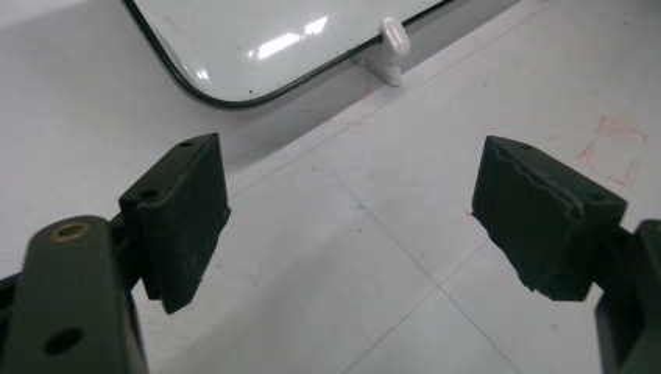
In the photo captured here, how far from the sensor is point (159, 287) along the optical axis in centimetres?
7.6

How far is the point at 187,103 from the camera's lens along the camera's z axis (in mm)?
199

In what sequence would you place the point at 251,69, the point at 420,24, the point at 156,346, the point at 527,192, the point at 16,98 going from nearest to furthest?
the point at 527,192, the point at 156,346, the point at 251,69, the point at 16,98, the point at 420,24

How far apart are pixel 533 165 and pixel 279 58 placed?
12.2 cm

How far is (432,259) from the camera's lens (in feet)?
0.50

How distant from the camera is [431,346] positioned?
13.4cm

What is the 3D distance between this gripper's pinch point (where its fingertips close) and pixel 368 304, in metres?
0.07

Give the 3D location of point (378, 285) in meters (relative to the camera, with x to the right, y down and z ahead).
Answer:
(0.020, 0.043, 0.146)

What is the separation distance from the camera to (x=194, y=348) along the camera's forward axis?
0.431 feet

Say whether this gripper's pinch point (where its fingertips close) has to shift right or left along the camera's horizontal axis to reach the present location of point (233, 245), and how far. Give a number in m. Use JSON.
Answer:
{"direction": "left", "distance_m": 0.049}

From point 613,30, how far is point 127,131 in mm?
335

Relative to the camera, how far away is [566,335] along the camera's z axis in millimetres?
137

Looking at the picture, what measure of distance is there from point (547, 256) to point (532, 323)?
0.08 metres

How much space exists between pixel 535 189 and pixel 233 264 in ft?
0.39

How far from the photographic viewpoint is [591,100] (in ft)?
0.68

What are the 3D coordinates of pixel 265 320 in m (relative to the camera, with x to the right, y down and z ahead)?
(-0.026, 0.054, 0.137)

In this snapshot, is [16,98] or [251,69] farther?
[16,98]

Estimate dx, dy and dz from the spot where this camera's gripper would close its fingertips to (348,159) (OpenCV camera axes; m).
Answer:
(0.005, -0.010, 0.073)

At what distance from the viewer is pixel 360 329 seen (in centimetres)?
13.6

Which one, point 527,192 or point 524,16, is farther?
point 524,16

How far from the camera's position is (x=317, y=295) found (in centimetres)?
14.3

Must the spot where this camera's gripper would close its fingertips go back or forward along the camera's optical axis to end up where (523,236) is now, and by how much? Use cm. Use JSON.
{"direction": "back", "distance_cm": 2.3}

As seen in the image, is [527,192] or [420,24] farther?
[420,24]

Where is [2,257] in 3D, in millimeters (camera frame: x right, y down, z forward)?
(-145, 31, 148)

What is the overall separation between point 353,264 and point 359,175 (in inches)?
1.88

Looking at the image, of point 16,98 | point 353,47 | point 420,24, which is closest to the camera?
point 353,47
